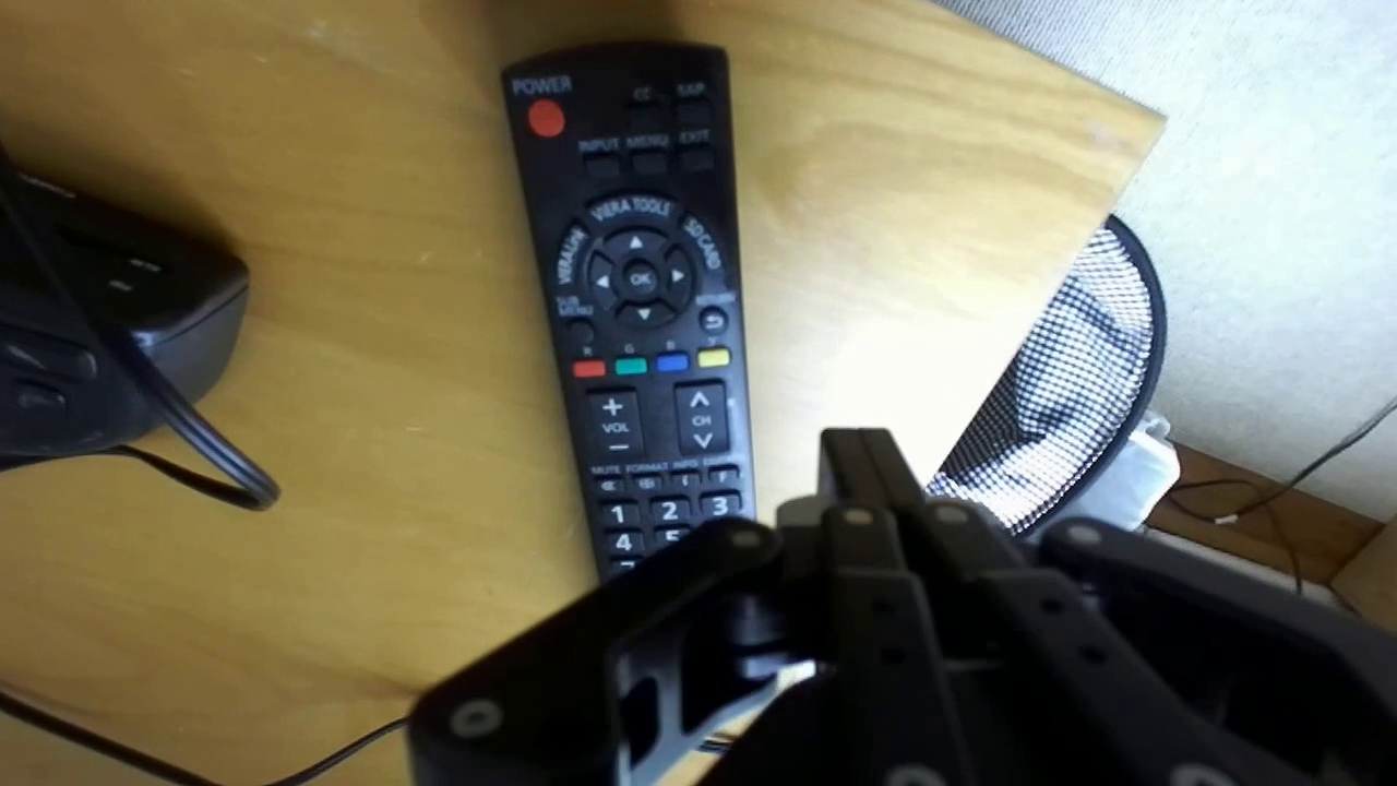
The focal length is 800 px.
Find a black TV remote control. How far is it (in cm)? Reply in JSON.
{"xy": [618, 105], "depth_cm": 17.7}
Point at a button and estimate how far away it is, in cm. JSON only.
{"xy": [701, 400], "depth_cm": 21.1}
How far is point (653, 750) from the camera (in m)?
0.103
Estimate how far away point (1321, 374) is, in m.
1.099
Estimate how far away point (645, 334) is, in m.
0.204
